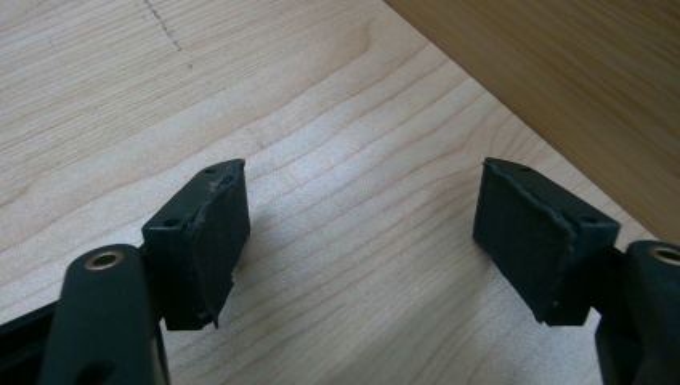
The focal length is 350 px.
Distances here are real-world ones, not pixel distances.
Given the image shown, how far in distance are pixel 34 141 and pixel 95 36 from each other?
0.165 feet

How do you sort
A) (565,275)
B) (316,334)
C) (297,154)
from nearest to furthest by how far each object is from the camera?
(565,275) → (316,334) → (297,154)

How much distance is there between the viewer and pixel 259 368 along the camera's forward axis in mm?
87

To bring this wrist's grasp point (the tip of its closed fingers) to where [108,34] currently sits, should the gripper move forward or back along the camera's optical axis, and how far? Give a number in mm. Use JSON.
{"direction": "forward", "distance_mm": 30}

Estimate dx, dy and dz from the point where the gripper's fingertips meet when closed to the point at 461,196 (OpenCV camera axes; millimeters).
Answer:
(33, 6, 0)

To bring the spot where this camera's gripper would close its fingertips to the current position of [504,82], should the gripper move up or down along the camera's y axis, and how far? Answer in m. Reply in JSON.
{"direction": "up", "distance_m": 0.033}

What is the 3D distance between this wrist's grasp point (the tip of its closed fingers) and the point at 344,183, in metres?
0.004

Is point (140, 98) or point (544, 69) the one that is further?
point (140, 98)

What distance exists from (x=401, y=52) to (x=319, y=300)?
0.097 metres

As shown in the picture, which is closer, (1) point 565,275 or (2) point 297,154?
(1) point 565,275

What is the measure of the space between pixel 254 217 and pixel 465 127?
0.076 metres

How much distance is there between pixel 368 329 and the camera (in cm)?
9.1

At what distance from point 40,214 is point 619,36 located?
16.5 cm

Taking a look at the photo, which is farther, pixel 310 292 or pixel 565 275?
pixel 310 292

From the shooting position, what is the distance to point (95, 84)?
0.126 m

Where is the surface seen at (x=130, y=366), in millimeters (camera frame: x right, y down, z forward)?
(-27, 22, 44)

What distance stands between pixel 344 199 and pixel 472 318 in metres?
0.049

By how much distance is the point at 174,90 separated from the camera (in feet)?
0.411

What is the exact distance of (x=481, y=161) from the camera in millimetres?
114

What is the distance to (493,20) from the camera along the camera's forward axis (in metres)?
0.109

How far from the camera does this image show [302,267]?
98mm

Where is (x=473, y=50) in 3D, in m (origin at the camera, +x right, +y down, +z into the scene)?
(0.047, -0.050, 0.121)

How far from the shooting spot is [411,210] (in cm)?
10.6

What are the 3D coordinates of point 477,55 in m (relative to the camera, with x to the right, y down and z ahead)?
(0.048, -0.048, 0.121)

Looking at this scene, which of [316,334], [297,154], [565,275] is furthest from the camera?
[297,154]

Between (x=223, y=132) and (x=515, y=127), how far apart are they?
0.327 ft

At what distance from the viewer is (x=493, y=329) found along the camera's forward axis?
0.300 feet
